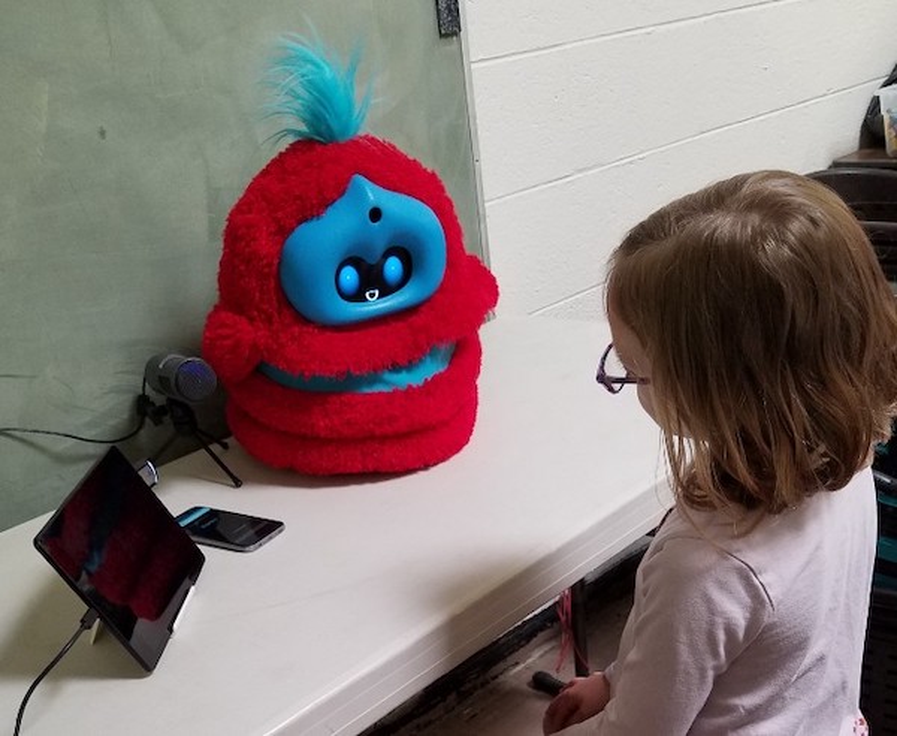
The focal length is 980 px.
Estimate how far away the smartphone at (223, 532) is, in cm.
96.0
